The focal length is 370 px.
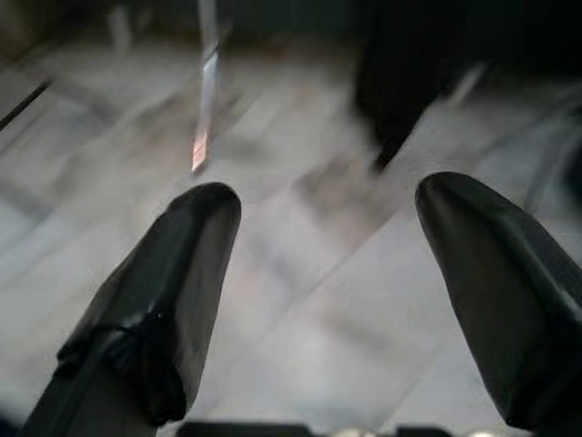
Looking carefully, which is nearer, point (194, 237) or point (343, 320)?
point (194, 237)

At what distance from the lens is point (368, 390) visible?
0.820 metres

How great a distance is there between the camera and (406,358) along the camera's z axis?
864mm

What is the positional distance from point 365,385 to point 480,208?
0.851m

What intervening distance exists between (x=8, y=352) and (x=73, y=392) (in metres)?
1.009

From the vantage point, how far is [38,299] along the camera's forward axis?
86.9cm

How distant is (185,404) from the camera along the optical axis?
0.076 m

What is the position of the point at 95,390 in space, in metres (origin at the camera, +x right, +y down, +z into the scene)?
(-0.035, 0.031, 0.064)

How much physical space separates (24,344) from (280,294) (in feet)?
1.957

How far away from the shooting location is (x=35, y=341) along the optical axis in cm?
83.1

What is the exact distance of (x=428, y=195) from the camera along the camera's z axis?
10.1 centimetres

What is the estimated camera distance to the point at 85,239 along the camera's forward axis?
0.950 metres

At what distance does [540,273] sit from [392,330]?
90.5cm

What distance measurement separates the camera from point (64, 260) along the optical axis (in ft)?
3.001

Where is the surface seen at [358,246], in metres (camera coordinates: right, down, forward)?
(0.185, 0.090, 1.044)

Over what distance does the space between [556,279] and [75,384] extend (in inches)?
3.23

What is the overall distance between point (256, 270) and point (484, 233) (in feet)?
2.987

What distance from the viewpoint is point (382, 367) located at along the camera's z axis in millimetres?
847

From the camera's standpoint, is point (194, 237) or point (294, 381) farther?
point (294, 381)

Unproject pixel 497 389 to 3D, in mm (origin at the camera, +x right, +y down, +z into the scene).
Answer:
(40, 34, 72)

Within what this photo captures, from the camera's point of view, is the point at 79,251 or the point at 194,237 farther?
the point at 79,251
